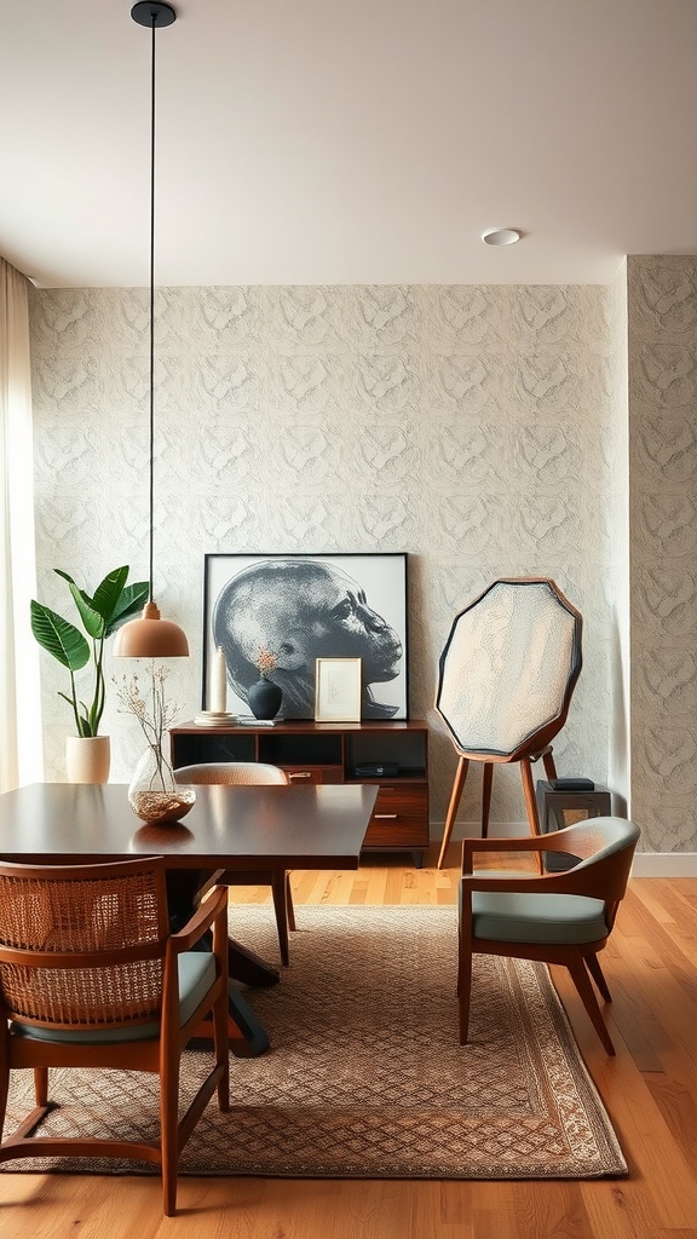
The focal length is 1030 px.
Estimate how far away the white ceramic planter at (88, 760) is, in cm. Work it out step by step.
Edge pixels: (88, 737), (88, 785)
Actual span ≈ 25.0 cm
Span in pixels = 785 - 737 = 48 px
Depth = focal length * actual span / span in pixels = 1030 * 25.0 / 48 = 536.5 cm
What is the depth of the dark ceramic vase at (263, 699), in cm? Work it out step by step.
Edge pixels: (265, 677), (265, 720)
Actual span ≈ 22.9 cm
Span in pixels = 720 - 677 = 43 px
Depth = focal length * actual span / span in pixels = 1030 * 22.9 / 43 = 548.5 cm
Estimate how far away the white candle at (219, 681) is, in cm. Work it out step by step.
Edge pixels: (219, 647), (219, 714)
Actual span ≈ 35.9 cm
Span in pixels = 714 - 647 = 67 px
Depth = focal length * actual span / span in pixels = 1030 * 35.9 / 67 = 551.9 cm
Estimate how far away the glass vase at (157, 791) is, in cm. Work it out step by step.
Edge pixels: (138, 762), (186, 816)
Actual span ≈ 20.7 cm
Span in pixels = sqrt((186 - 138)^2 + (816 - 762)^2) = 72 px
Depth = focal length * actual span / span in pixels = 1030 * 20.7 / 72 = 296.1 cm
